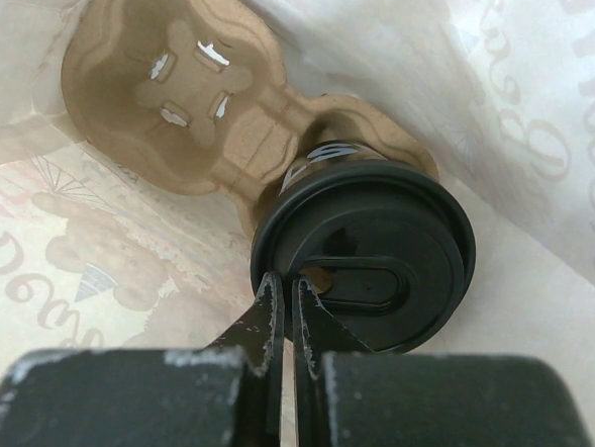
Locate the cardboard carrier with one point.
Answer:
(260,137)

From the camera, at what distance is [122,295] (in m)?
0.150

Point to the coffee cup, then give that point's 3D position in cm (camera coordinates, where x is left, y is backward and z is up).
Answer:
[370, 258], at (-2.5, -13.9, -1.2)

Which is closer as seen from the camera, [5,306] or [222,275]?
[5,306]

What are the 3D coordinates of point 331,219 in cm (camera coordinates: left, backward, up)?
(-1.1, -13.1, 0.1)

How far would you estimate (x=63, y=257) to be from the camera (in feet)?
0.482

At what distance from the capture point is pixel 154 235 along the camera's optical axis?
0.647 ft

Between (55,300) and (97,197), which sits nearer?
(55,300)

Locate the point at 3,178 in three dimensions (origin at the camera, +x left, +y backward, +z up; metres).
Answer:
(0.122, -0.162, 0.019)

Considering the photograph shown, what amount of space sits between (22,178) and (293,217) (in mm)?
122

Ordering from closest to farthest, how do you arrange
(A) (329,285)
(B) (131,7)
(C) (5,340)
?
1. (C) (5,340)
2. (A) (329,285)
3. (B) (131,7)

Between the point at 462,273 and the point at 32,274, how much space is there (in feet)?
0.500

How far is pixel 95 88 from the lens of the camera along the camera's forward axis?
20.6 centimetres

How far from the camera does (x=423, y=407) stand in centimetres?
3.1

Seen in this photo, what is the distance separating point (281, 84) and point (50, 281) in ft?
0.428

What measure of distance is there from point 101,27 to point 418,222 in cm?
17.5

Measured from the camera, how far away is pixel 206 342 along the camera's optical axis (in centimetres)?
15.8

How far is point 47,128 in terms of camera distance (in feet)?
0.670

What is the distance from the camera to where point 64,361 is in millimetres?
33
